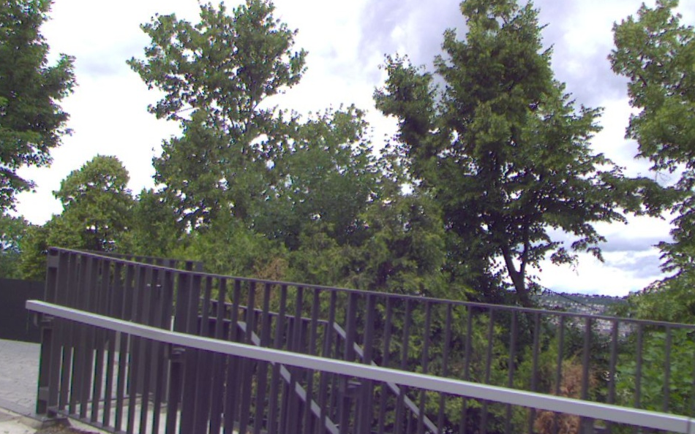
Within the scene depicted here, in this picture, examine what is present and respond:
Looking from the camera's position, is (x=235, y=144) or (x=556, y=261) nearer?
(x=556, y=261)

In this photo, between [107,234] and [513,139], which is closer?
[513,139]

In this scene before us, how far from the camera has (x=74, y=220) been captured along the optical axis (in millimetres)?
38566

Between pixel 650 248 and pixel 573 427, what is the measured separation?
15394mm

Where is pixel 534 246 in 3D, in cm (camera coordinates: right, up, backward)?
(535, -83, -2089)

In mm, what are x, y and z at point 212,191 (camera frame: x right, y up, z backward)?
(-4457, 796, -23806)

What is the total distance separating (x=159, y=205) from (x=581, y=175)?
609 inches

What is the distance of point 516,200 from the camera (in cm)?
1946

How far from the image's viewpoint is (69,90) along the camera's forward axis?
1986cm

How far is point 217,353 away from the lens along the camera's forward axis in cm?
460

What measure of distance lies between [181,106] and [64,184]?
14889 mm

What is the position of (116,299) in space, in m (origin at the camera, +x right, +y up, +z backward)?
(-1.68, -0.58, -5.17)

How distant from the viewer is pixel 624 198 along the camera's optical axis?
19123 mm

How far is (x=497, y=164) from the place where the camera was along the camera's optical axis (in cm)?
2250

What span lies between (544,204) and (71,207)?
29.7 m

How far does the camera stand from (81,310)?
535 centimetres

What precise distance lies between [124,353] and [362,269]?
4.00 m

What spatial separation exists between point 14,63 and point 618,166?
16.9 m

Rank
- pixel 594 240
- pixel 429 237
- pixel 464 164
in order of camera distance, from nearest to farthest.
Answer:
1. pixel 429 237
2. pixel 594 240
3. pixel 464 164

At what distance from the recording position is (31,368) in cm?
776

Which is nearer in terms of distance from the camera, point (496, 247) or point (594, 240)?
point (594, 240)

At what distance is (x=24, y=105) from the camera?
18.1 m

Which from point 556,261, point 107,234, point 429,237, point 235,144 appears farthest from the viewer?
point 107,234
